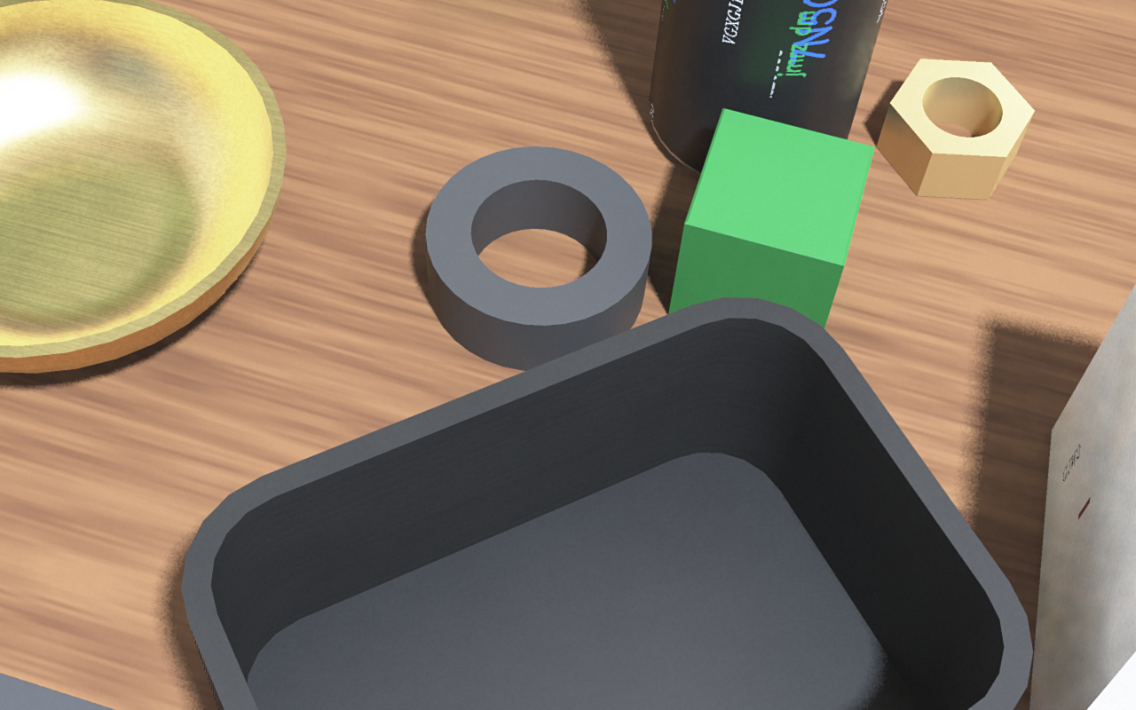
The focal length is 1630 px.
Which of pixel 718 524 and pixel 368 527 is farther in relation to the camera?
pixel 718 524

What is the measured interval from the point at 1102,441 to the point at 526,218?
0.148 metres

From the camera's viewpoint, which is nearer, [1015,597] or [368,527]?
[1015,597]

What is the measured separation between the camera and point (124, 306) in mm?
383

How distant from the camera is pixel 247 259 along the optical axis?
0.364 metres

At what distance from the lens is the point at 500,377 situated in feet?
1.253

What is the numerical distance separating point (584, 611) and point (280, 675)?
0.065 meters

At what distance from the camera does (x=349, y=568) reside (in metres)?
0.335

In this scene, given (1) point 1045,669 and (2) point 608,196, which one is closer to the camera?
(1) point 1045,669

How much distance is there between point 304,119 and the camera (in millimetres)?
423

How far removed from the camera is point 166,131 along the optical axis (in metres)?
0.409

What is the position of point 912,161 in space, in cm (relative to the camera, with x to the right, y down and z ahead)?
(8.8, -4.9, 41.5)

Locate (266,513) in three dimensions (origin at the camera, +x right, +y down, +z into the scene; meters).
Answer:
(-0.056, 0.029, 0.301)

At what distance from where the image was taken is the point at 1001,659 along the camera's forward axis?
288mm

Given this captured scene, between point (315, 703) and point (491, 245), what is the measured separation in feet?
0.412

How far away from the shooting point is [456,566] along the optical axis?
1.152 ft

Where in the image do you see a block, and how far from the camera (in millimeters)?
[771, 216], 366 millimeters

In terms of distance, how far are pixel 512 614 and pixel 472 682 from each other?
1.7 centimetres
